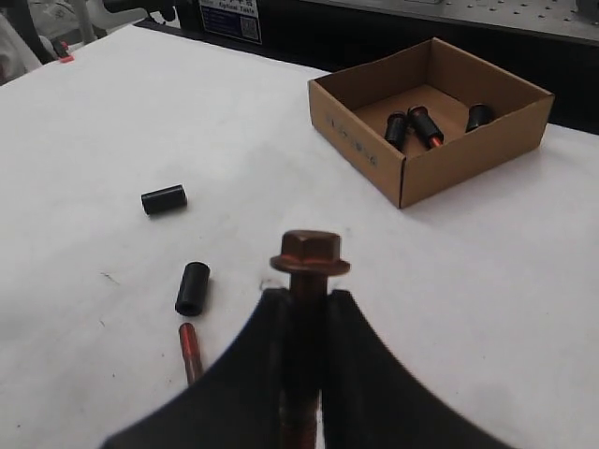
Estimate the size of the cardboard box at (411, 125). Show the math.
Real span ≈ 16.6 cm
Opposite edges: (339, 150), (532, 84)
Span in the image = √((532 − 339)² + (150 − 84)²) = 204 px
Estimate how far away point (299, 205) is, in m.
0.373
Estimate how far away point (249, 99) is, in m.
0.510
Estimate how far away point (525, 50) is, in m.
0.452
